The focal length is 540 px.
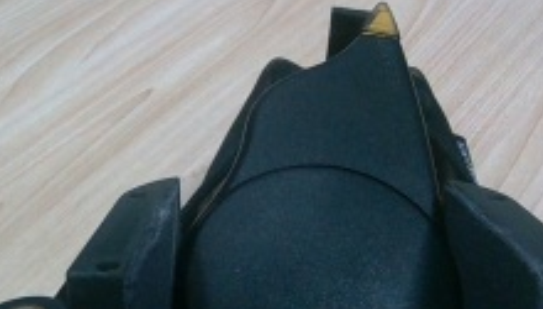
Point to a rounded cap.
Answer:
(319, 305)

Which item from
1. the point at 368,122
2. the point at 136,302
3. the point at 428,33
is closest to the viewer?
the point at 136,302

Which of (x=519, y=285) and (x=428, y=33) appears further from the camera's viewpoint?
(x=428, y=33)

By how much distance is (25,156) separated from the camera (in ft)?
0.84

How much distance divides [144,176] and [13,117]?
3.28 inches

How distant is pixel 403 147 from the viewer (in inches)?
4.55

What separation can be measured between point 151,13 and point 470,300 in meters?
0.28

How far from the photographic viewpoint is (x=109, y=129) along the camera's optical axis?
265mm

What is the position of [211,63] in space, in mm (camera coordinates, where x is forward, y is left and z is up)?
(293, 33, 48)

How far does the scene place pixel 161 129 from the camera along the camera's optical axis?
26.4 centimetres

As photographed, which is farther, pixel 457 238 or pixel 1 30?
pixel 1 30

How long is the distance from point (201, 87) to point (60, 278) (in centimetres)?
11.9

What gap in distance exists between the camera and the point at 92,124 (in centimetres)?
26.8

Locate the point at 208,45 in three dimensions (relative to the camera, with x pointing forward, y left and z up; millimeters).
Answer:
(303, 35, 59)

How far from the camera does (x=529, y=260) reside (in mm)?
74

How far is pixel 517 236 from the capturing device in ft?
0.26

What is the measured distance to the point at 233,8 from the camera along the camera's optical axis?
1.060ft
